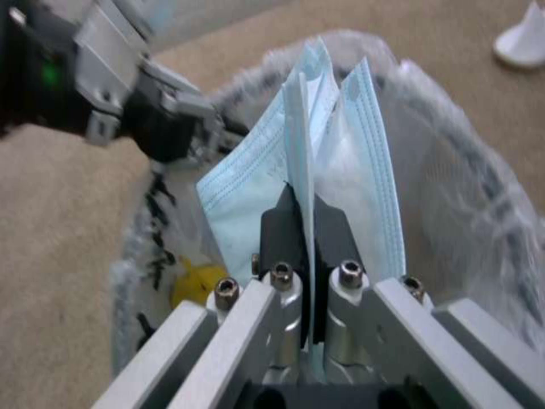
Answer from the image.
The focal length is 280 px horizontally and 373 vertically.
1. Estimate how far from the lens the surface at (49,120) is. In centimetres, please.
Measured from the camera, the surface at (49,120) is 13.3 cm away.
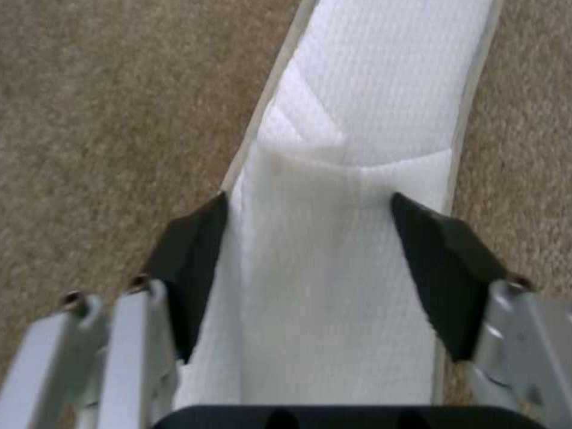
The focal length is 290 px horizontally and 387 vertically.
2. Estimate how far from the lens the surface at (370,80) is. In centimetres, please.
Measured from the camera, the surface at (370,80) is 13.9 cm away.
